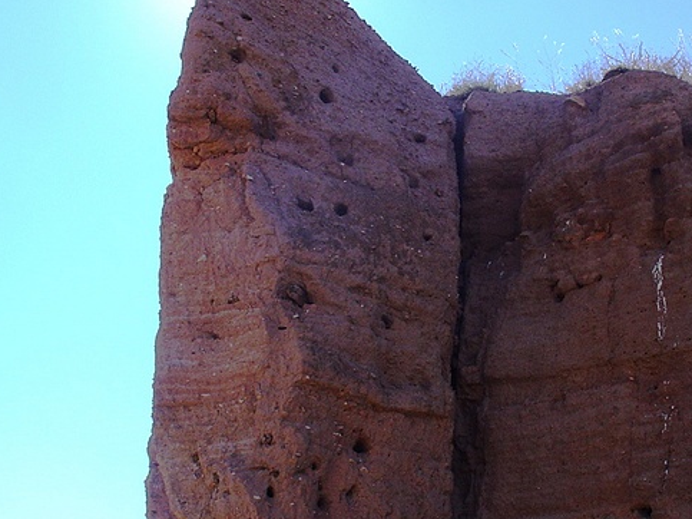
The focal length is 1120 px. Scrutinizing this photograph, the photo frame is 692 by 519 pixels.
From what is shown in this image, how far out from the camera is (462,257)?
9.20m

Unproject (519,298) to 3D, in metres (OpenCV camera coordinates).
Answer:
(1.35, 0.31, 8.70)

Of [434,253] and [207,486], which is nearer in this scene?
[207,486]

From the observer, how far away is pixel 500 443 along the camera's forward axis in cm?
821

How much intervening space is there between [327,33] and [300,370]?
10.9 feet

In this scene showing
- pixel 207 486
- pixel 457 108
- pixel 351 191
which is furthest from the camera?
pixel 457 108

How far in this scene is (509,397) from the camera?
8.37m

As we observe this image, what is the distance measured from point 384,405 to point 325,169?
6.20 feet

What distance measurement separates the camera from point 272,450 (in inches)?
278

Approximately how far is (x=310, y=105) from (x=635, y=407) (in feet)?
11.0

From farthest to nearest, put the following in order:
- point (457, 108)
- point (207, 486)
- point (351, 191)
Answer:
point (457, 108) → point (351, 191) → point (207, 486)

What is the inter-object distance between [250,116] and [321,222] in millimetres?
941

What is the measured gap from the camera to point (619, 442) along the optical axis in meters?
7.71

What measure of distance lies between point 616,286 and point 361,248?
75.4 inches

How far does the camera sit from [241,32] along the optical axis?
8575 millimetres

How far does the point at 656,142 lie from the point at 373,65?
2506 millimetres

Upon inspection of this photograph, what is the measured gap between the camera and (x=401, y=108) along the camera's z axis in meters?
9.35

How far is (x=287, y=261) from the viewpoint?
7601mm

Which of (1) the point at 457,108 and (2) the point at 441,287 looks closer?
(2) the point at 441,287

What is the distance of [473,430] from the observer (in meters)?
8.39

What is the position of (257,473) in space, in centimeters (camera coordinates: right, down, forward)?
(-56, 134, 704)

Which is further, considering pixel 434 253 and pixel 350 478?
pixel 434 253

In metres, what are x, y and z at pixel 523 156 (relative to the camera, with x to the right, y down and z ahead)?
(1.49, -0.86, 9.41)
